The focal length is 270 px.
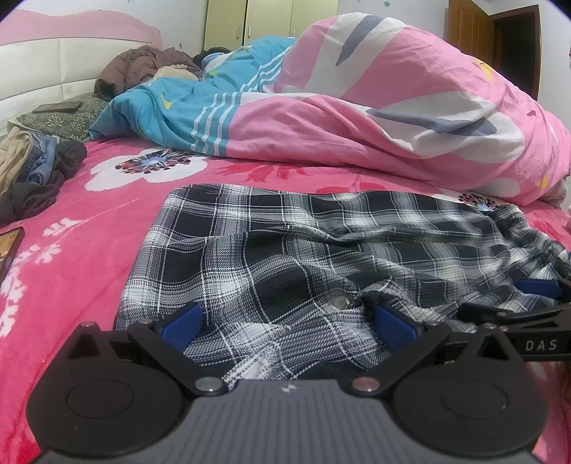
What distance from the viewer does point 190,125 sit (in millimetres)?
443

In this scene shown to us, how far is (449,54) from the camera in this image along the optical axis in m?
0.333

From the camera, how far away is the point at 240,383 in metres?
0.060

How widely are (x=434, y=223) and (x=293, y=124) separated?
27.9cm

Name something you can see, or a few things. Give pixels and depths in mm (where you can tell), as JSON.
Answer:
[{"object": "pillow", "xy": [60, 118]}, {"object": "black-and-white plaid garment", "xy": [303, 257]}, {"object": "pink floral bed cover", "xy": [89, 228], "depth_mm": 225}, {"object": "phone", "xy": [9, 250]}]

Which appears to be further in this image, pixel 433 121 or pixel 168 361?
pixel 433 121

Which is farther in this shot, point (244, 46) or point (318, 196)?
point (244, 46)

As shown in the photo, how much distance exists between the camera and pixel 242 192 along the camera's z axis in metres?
0.287

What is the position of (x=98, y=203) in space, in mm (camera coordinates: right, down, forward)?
(-241, -52, 276)

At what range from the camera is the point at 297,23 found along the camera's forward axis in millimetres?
1499

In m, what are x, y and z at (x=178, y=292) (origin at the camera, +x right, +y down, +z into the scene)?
(-0.068, 0.031, 0.158)

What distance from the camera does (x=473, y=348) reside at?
0.066 m

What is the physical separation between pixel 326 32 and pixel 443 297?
20.78 inches

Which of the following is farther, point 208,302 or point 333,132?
point 333,132

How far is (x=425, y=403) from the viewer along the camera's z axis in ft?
0.156

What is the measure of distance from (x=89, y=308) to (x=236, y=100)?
1.459 feet

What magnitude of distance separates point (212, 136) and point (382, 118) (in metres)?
0.299

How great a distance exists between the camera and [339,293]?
0.157 m
